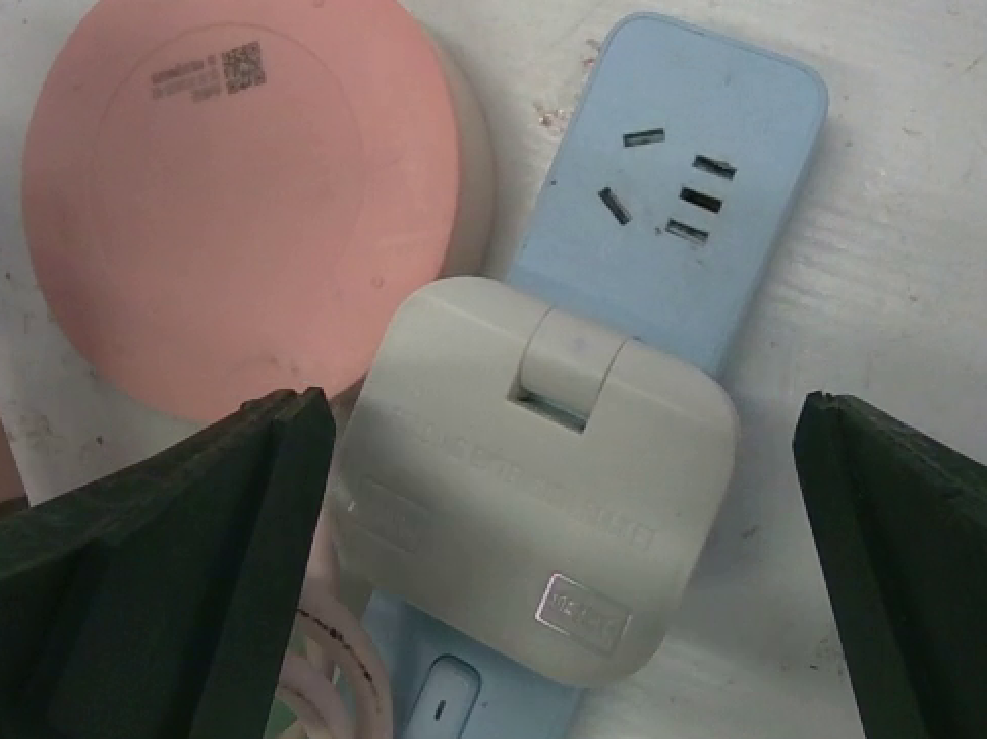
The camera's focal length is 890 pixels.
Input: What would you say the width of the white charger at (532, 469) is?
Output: 63 mm
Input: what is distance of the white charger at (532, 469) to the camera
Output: 148 mm
